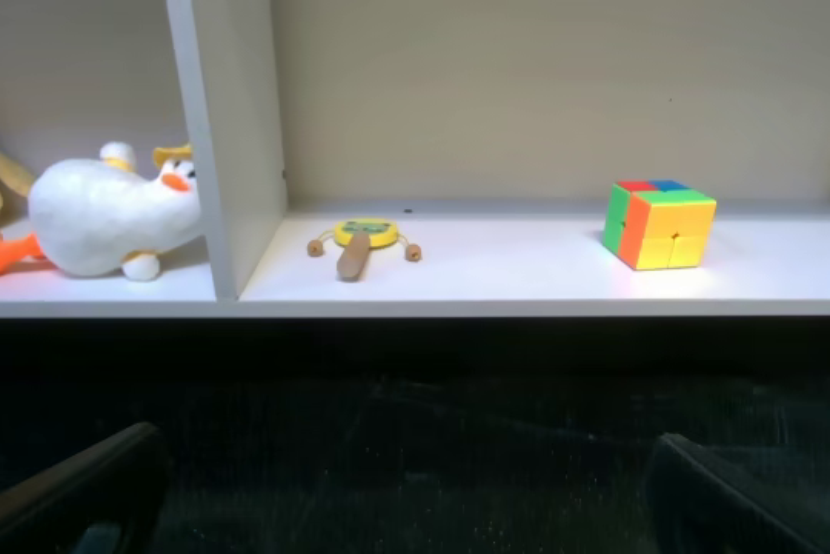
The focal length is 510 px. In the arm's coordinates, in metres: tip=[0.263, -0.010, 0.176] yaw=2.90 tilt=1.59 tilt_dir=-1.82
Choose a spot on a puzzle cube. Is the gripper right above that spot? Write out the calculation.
Puzzle cube: at (660, 214)
Spot straight below the gripper: below the image
Error right in the image: about 0.164 m
Error up in the image: about 0.243 m
Image right, in the arm's axes = (cos(yaw), sin(yaw)) = (cos(2.90), sin(2.90)) = (-0.971, 0.239)
Image up, in the arm's axes = (-sin(yaw), cos(yaw)) = (-0.239, -0.971)
Move = error right * image right + error up * image up = 0.164 * (-0.971, 0.239) + 0.243 * (-0.239, -0.971) = (-0.217, -0.197) m
Target = tip + move = (0.263, -0.010) + (-0.217, -0.197) = (0.046, -0.207) m
Distance to move = sqrt((-0.217)^2 + (-0.197)^2) = 0.293 m
Lined up (within 0.02 m)? 0.293 >= 0.02, so no
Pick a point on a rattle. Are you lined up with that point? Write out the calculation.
Rattle: at (369, 233)
Spot straight below the gripper: below the image
Error right in the image: about -0.034 m
Error up in the image: about 0.287 m
Image right, in the arm's axes = (cos(yaw), sin(yaw)) = (cos(2.90), sin(2.90)) = (-0.971, 0.239)
Image up, in the arm's axes = (-sin(yaw), cos(yaw)) = (-0.239, -0.971)
Move = error right * image right + error up * image up = -0.034 * (-0.971, 0.239) + 0.287 * (-0.239, -0.971) = (-0.036, -0.287) m
Target = tip + move = (0.263, -0.010) + (-0.036, -0.287) = (0.227, -0.297) m
Distance to move = sqrt((-0.036)^2 + (-0.287)^2) = 0.289 m
Lined up (within 0.02 m)? 0.289 >= 0.02, so no
